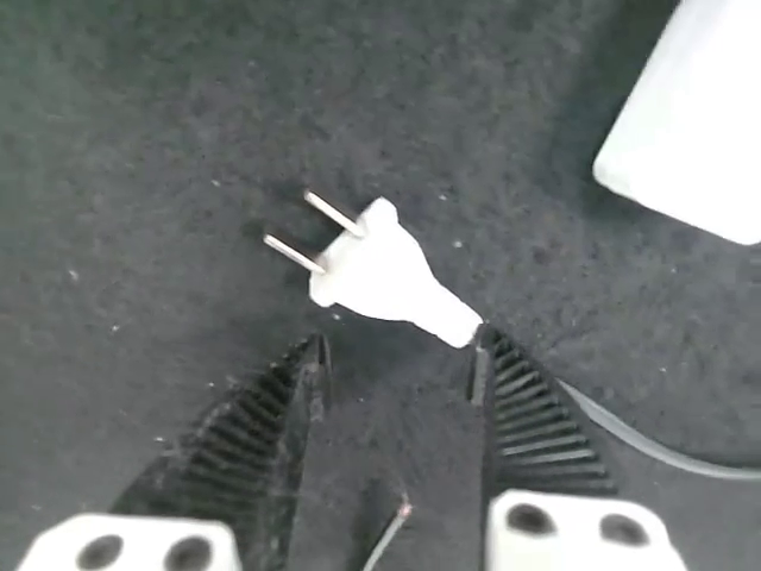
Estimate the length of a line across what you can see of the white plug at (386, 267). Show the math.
Actual size ≈ 2.1 cm
Endpoints: (341, 305), (417, 243)
Apparent size = √((417 − 341)² + (305 − 243)²) = 98 px
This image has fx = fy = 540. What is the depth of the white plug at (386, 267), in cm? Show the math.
Distance from the camera = focal length × actual size / apparent size = 540 × 2.1 / 98 = 11.6 cm
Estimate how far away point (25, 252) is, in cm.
10.8
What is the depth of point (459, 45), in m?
0.098
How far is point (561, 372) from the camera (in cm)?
14.1
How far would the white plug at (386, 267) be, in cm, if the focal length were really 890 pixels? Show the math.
Distance from the camera = focal length × actual size / apparent size = 890 × 2.1 / 98 = 19.1 cm
